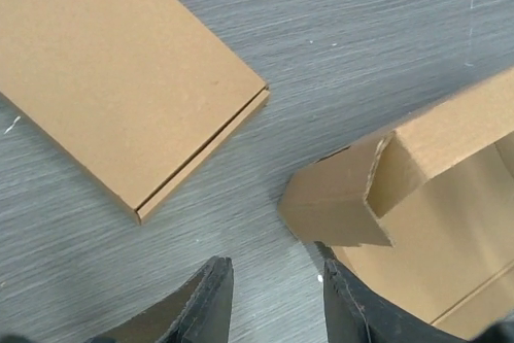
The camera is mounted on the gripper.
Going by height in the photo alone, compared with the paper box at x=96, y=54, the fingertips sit lower.
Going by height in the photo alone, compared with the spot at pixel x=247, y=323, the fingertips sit higher.
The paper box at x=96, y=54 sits 21.0 centimetres from the gripper's fingertips.
